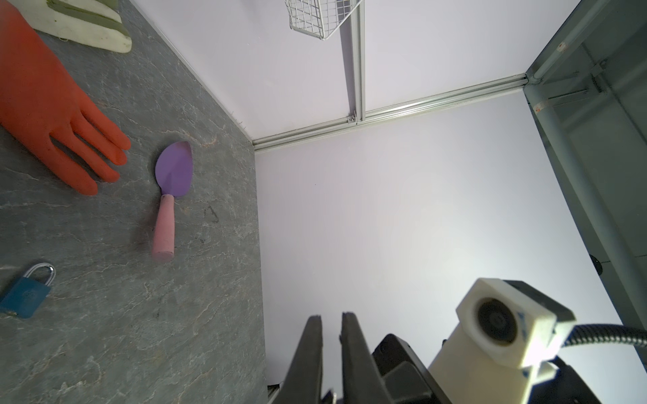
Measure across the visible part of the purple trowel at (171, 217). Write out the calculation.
True size ≈ 19.5 cm
Opposite edges: (170, 260), (175, 142)
Apparent size = √((175 - 170)² + (260 - 142)²) = 118 px
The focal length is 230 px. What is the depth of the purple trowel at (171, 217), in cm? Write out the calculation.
Distance from the camera = focal length · true size / apparent size = 230 · 19.5 / 118 = 38.0 cm
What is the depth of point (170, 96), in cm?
43.0
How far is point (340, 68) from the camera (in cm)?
62.5
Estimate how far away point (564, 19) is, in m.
0.589
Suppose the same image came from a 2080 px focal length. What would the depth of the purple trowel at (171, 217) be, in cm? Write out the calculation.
Distance from the camera = focal length · true size / apparent size = 2080 · 19.5 / 118 = 343.7 cm
